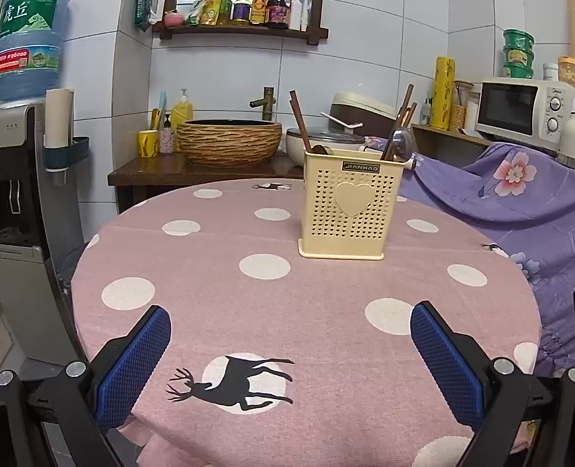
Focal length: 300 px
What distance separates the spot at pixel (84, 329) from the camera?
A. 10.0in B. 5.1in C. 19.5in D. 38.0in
A. 10.0in
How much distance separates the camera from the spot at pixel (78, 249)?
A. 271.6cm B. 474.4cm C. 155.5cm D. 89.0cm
D. 89.0cm
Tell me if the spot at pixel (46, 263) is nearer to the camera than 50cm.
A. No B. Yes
A. No
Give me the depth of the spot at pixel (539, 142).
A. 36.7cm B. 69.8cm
B. 69.8cm
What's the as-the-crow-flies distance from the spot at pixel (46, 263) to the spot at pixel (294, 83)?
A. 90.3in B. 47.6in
B. 47.6in
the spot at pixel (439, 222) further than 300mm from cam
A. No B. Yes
B. Yes
